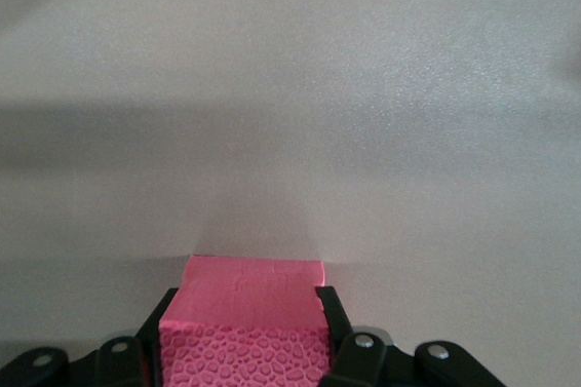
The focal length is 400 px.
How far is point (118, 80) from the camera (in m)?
0.172
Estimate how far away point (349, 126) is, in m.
0.175
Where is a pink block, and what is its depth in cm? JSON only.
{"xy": [244, 326], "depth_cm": 12.4}
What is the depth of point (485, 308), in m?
0.185
